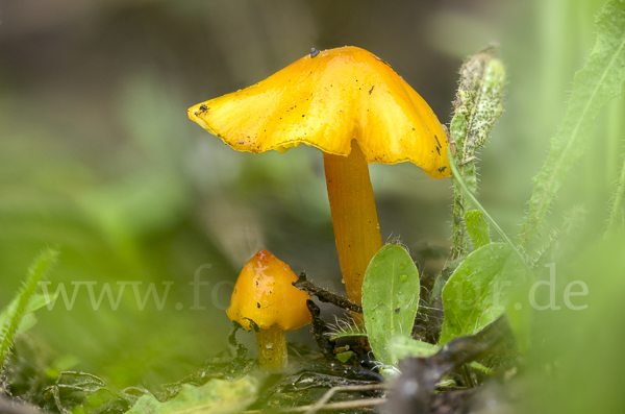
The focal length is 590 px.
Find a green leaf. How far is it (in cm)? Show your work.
Position in the image: (390, 299)
Endpoints: (383, 362), (395, 245)
Apparent size = √((395 − 383)² + (362 − 245)²) = 118 px
True size ≈ 1.8 cm
Distance = focal length × true size ÷ apparent size = 590 × 1.8 ÷ 118 = 9.0 cm
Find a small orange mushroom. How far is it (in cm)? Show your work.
Position in the image: (339, 128)
Endpoints: (259, 82), (445, 176)
Apparent size = √((445 − 259)² + (176 − 82)²) = 208 px
True size ≈ 3.3 cm
Distance = focal length × true size ÷ apparent size = 590 × 3.3 ÷ 208 = 9.4 cm
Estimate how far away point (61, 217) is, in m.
0.114
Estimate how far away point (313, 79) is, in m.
0.095
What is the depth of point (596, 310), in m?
0.062
